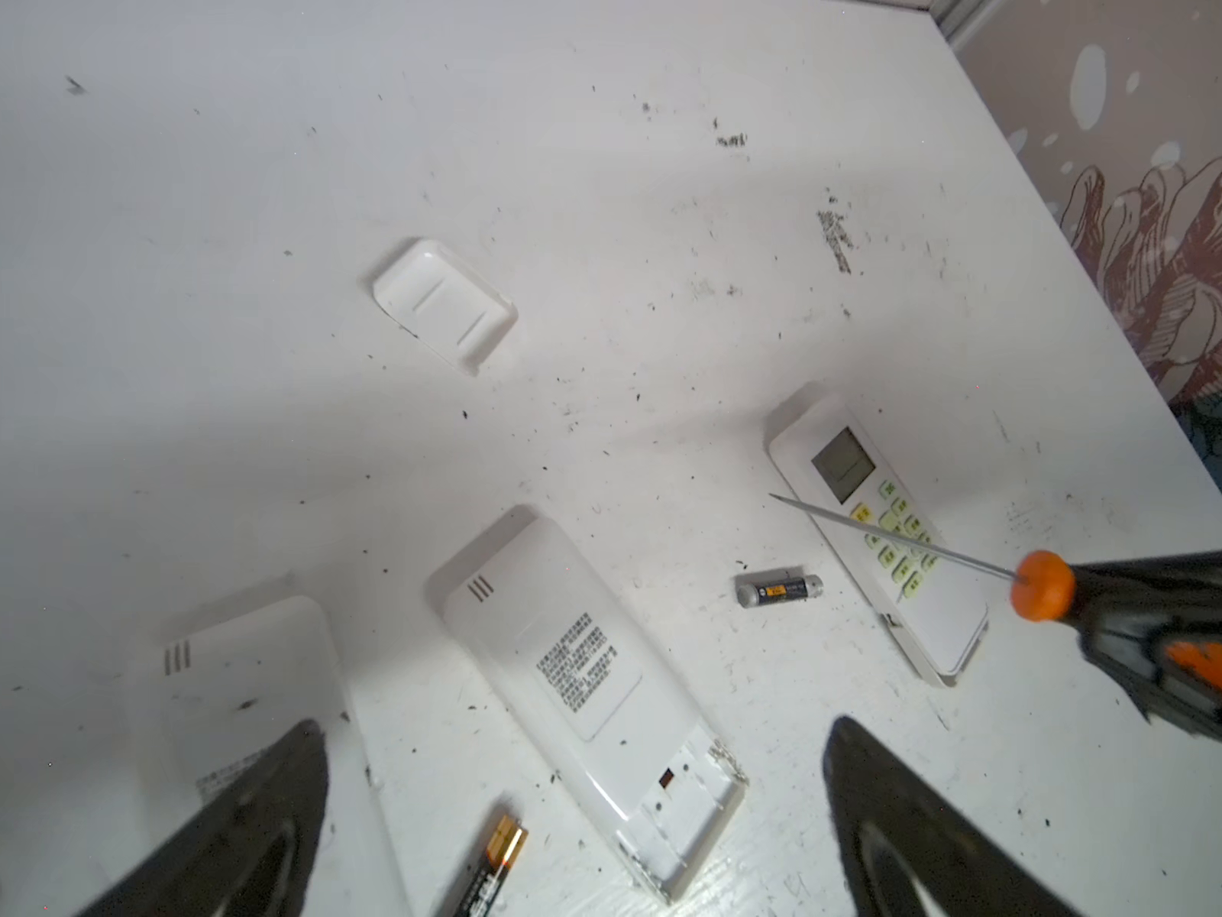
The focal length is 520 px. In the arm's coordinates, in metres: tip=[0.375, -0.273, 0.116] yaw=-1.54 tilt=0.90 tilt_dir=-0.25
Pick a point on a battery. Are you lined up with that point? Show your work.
Battery: pixel (756, 594)
Where the gripper would land, going straight down: (472, 709)
Error right in the image ≈ 0.119 m
Error up in the image ≈ 0.040 m
Image right, in the arm's axes = (cos(yaw), sin(yaw)) = (cos(-1.54), sin(-1.54)) = (0.031, -1.000)
Image up, in the arm's axes = (-sin(yaw), cos(yaw)) = (1.000, 0.031)
Move = error right · image right + error up · image up = 0.119 · (0.031, -1.000) + 0.040 · (1.000, 0.031) = (0.044, -0.118) m
New position = tip + move = (0.375, -0.273) + (0.044, -0.118) = (0.419, -0.391) m
Length of the move = √(0.044² + (-0.118)²) = 0.126 m
Lined up (within 0.02 m)? 0.126 ≥ 0.02, so no
